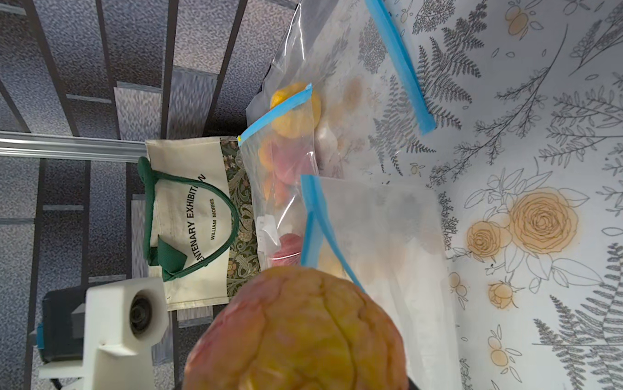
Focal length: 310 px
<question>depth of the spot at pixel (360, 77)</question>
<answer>38.9 cm</answer>
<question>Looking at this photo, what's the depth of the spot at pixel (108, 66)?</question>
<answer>53.3 cm</answer>
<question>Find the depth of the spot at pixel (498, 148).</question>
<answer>24.4 cm</answer>
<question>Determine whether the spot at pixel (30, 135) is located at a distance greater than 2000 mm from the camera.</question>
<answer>nope</answer>
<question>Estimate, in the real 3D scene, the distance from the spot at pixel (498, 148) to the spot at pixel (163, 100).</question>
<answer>60.4 cm</answer>
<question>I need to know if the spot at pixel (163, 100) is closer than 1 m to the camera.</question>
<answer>yep</answer>
